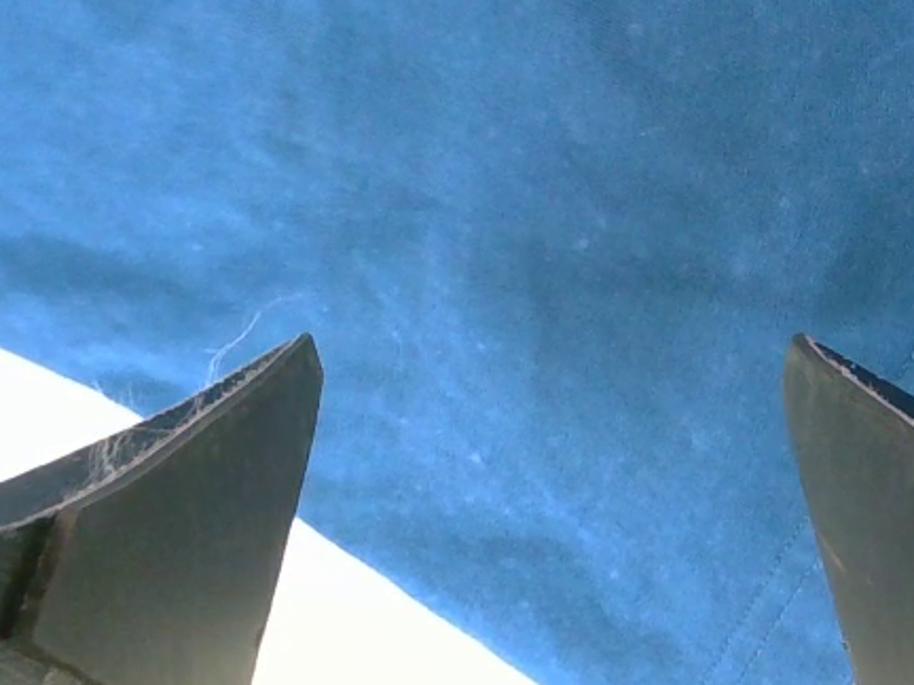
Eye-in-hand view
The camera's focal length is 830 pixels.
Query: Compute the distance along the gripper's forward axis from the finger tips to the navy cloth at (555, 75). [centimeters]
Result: Around 5.1 centimeters to go.
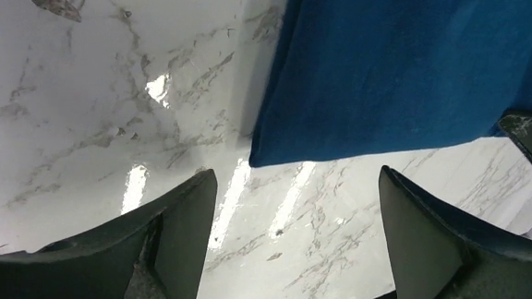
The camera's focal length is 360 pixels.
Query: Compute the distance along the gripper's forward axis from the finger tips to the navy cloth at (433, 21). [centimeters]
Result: Around 6.6 centimeters to go.
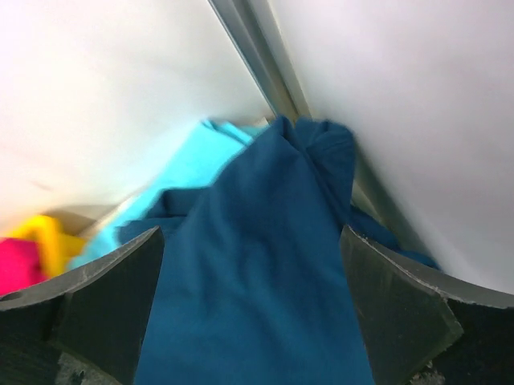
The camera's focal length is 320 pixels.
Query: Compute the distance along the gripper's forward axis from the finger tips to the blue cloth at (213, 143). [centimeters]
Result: Around 14.2 centimeters to go.
